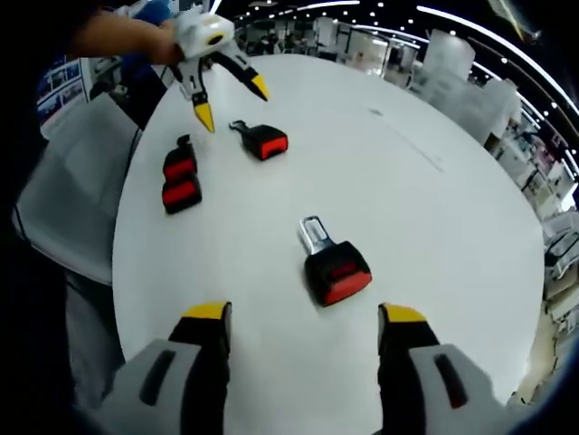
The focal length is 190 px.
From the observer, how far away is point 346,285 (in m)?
0.151

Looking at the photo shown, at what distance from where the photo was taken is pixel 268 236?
0.199 m

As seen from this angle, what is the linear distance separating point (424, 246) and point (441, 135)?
18.75 inches

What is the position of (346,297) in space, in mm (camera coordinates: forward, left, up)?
(159, -46, -67)

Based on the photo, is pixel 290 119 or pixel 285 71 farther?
pixel 285 71

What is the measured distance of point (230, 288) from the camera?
0.165 metres

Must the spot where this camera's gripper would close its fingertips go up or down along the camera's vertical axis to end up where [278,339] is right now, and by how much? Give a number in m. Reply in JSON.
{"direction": "down", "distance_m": 0.038}

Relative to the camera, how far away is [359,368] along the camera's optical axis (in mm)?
126

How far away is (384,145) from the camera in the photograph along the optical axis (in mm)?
320

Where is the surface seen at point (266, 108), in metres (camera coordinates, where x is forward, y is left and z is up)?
(0.389, 0.067, 0.268)

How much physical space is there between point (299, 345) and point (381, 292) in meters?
0.093

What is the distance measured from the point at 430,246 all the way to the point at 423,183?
127 mm

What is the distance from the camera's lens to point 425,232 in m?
0.210

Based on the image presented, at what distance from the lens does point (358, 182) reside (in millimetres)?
252

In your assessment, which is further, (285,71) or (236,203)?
(285,71)

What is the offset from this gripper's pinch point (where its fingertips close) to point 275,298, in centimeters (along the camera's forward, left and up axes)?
(3.7, 2.2, -0.6)

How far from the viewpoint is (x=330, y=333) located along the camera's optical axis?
14.6 cm

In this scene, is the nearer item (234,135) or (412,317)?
(412,317)

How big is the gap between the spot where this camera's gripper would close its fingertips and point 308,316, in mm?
37

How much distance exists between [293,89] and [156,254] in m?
0.571

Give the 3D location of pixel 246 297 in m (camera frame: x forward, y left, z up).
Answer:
(0.161, 0.044, -0.068)

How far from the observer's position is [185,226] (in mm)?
200

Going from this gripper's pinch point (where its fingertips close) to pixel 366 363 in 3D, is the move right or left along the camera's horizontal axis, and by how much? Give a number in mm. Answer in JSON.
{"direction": "right", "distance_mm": 60}

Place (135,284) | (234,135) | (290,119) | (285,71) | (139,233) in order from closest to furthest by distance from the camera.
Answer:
1. (135,284)
2. (139,233)
3. (234,135)
4. (290,119)
5. (285,71)

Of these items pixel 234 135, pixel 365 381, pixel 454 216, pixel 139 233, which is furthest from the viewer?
pixel 234 135

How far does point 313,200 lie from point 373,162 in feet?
0.452

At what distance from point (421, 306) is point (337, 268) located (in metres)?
0.110
